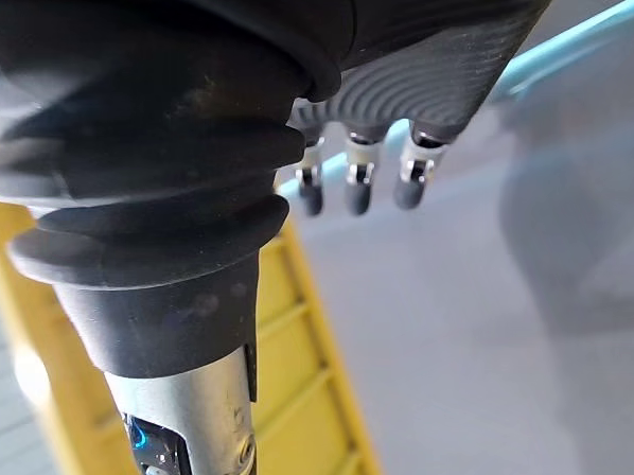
**Question:** So is the point at (93, 328) further from the camera than 1 inch, would you say? Write 1 for yes and 0 for no.
**Answer:** 1

**Question:** For this image, determine the depth of the point at (159, 361). (Unit: inches) A rough figure will do. Just the number.
**Answer:** 3

**Question:** Find the distance between the point at (238, 369) and the camera. (Unit: inches) A rough figure will do. Just the number.
**Answer:** 3

**Question:** Which of the point at (224, 264) and the point at (256, 354) is the camera farther from?
**Answer:** point at (256, 354)

